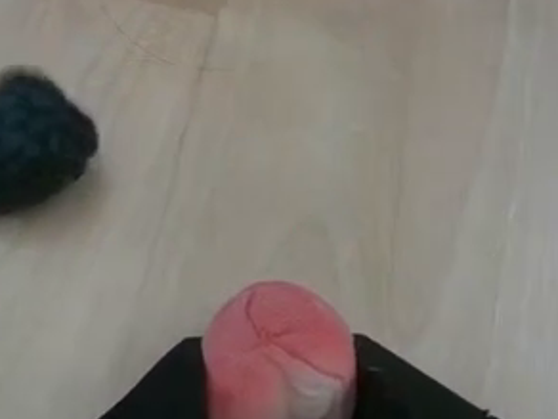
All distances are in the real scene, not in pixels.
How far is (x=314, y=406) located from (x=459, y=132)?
0.08 m

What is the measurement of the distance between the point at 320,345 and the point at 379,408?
0.53 inches

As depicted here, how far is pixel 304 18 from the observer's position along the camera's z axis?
0.15 metres

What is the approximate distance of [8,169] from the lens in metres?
0.10

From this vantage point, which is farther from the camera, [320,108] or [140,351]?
[320,108]

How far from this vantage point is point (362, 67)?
15.0 cm

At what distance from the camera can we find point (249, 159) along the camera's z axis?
0.13 metres

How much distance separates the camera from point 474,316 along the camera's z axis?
0.13 metres

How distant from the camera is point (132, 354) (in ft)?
0.35

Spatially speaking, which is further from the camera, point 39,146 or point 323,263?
point 323,263

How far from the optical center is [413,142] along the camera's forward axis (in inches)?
5.66

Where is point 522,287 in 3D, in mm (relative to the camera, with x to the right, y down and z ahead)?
(50, 16, 133)

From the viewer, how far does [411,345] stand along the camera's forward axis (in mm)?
122

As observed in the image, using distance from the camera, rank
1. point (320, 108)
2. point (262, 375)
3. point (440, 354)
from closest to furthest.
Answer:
point (262, 375) → point (440, 354) → point (320, 108)

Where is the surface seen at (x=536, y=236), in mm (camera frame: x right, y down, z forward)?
(54, 6, 140)

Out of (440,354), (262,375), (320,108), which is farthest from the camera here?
(320,108)

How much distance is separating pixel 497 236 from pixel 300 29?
65 millimetres

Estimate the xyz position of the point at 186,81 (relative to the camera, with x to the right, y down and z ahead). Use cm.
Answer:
(-2.1, -2.8, 13.8)

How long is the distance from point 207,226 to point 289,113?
0.03 meters

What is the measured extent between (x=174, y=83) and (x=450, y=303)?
0.07m

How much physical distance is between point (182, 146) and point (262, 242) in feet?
0.09

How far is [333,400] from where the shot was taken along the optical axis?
0.290 feet
